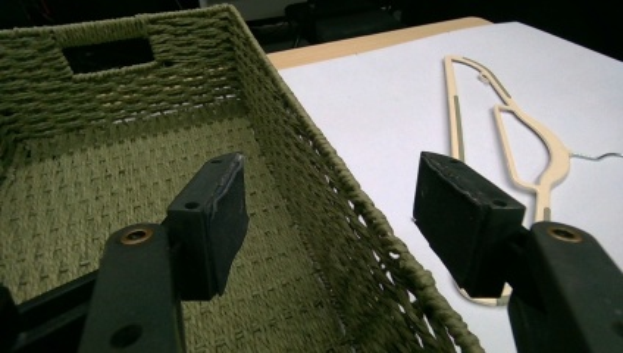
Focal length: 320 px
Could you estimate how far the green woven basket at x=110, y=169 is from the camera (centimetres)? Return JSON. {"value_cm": 32.2}
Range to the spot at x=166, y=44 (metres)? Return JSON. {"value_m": 0.339}
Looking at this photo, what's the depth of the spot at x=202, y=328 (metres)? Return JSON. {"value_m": 0.216}
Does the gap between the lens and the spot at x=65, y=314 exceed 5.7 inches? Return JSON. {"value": false}
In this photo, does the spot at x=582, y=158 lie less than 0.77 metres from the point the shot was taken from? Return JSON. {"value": true}
